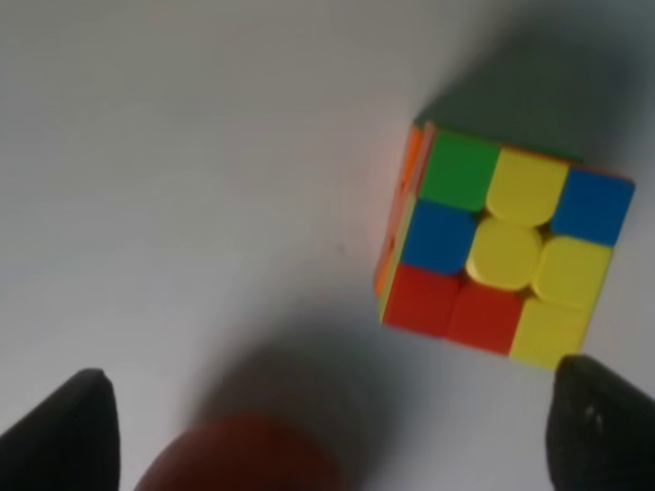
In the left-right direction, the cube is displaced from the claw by 2.1 inches right.
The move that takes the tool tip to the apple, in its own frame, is 0.8 inches left, 2.8 inches down and 2.3 inches forward.
